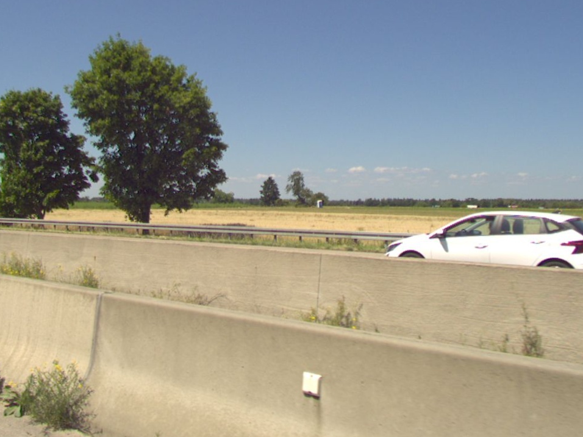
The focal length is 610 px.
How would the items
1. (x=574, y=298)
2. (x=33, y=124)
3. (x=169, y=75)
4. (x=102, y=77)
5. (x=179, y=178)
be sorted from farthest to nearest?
1. (x=33, y=124)
2. (x=179, y=178)
3. (x=169, y=75)
4. (x=102, y=77)
5. (x=574, y=298)

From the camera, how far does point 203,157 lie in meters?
35.6

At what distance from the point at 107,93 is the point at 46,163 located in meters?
11.4

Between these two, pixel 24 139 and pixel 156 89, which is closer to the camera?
pixel 156 89

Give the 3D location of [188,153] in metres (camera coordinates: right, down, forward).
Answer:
(-6.02, -3.60, 34.38)

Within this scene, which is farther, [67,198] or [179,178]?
[67,198]

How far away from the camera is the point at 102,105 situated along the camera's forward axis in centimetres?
3337

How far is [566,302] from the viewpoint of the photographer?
4.43 m

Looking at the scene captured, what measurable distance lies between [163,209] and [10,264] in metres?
28.4

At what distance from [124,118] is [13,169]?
49.9ft

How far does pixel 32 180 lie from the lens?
43.0 metres

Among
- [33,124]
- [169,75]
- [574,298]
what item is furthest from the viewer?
[33,124]

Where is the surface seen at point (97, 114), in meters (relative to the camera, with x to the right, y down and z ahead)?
(-11.49, -5.93, 34.57)

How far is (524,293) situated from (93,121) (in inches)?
1323

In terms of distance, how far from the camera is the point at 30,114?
139 feet

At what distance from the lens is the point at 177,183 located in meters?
37.5

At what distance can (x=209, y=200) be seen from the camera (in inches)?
1459

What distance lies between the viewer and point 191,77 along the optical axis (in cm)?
3719

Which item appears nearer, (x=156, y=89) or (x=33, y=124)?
(x=156, y=89)

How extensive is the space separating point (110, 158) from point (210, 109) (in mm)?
6966

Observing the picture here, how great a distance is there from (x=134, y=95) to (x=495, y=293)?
3200cm

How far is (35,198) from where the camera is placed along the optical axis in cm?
4326

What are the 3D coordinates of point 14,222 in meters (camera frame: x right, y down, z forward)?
(-22.16, 0.30, 46.66)
